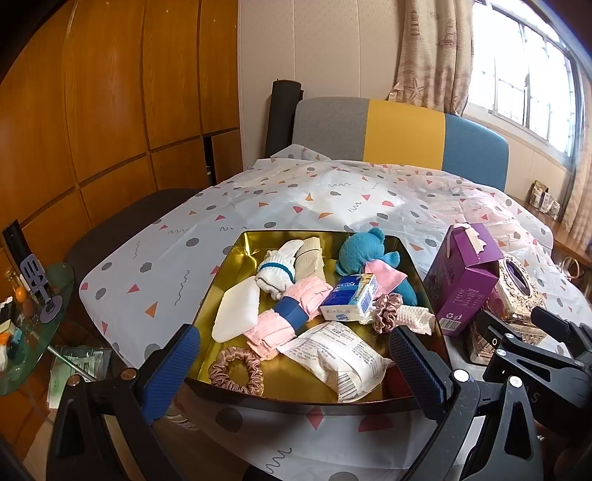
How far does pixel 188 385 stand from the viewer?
18.8 centimetres

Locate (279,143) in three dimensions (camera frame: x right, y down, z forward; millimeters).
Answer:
(-83, -643, 1157)

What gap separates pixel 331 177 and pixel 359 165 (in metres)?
0.345

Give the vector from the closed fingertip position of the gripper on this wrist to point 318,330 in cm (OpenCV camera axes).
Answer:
(2.9, 5.0, 12.4)

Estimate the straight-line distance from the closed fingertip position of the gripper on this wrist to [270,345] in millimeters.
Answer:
120

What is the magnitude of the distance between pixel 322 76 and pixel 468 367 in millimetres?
1460

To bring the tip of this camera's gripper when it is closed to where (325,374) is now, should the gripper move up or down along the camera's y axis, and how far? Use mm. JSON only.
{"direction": "down", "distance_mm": 87}

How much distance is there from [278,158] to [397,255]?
2.735ft

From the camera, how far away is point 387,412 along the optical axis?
184 millimetres

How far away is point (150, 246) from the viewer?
46.5 cm

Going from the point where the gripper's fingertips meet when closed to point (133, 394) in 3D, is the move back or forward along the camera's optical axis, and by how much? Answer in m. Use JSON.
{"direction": "back", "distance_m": 0.079}

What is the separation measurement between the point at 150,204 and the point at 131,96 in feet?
1.748

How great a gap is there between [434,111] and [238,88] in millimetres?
1242

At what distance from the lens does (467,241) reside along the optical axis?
22.9 centimetres

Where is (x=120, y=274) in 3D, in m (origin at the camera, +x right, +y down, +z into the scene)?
(-0.366, 0.036, 0.377)

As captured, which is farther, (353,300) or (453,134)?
(453,134)

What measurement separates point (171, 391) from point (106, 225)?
0.816m

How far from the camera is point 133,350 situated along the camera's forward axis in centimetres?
24.9

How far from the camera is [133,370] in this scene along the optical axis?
6.2 cm

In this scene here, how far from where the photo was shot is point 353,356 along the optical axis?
0.680 ft

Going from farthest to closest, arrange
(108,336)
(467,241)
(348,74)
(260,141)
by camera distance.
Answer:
1. (260,141)
2. (348,74)
3. (108,336)
4. (467,241)

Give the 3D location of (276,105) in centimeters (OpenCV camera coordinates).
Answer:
(-9.9, -86.5, 108.0)

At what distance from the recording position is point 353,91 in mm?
1011

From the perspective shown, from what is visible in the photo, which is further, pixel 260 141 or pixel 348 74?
pixel 260 141

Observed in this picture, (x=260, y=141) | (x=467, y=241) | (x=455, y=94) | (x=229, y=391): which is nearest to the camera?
(x=229, y=391)

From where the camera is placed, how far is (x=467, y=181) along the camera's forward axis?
0.702 meters

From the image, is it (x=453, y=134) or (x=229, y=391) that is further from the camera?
(x=453, y=134)
